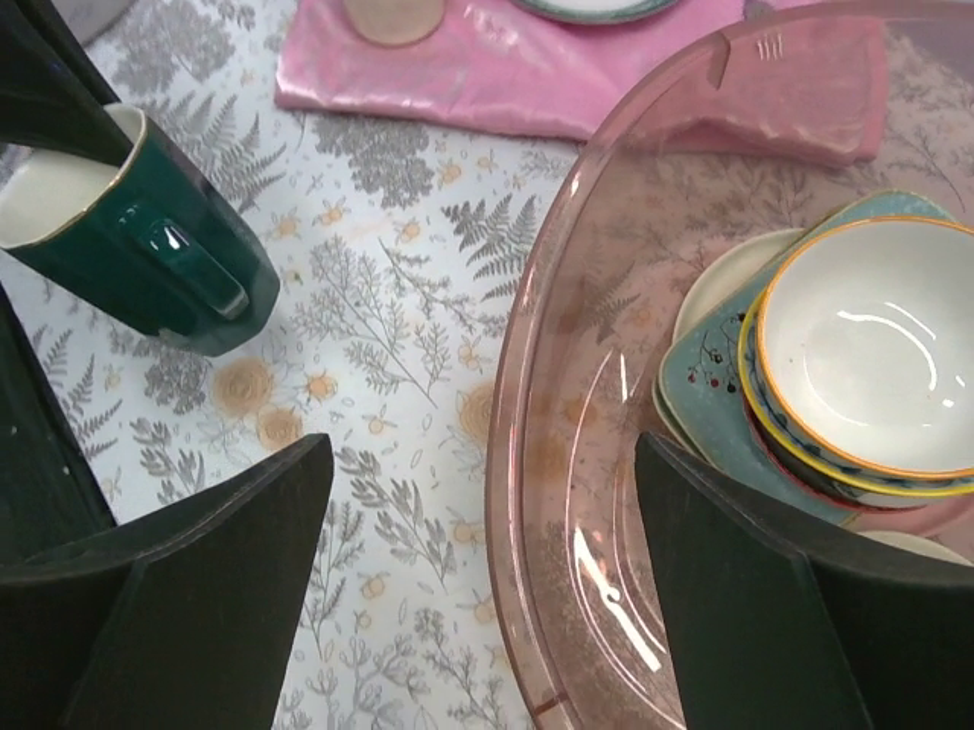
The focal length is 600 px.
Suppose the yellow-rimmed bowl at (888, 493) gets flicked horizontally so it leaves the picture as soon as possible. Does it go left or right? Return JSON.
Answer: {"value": "right"}
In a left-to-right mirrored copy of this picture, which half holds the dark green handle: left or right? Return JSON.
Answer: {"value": "right"}
